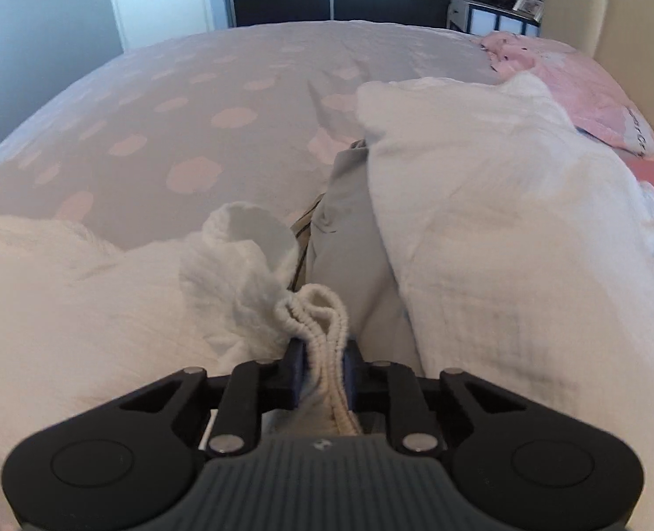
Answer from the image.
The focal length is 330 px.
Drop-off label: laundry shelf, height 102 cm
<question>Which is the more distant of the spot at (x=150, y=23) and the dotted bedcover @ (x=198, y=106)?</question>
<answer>spot at (x=150, y=23)</answer>
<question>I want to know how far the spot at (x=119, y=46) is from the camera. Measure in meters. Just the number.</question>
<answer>1.788</answer>
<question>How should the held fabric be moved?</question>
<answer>Keep a firm grip on the bunched edge and lift it slowly so it doesn't slip or snag.</answer>
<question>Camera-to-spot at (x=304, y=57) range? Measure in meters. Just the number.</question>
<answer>0.653</answer>
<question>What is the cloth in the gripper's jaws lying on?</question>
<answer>The cloth is lying on a bed.</answer>
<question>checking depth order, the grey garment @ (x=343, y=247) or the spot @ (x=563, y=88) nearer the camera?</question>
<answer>grey garment</answer>
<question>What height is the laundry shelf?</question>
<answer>102 cm</answer>
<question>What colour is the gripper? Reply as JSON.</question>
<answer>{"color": "black"}</answer>
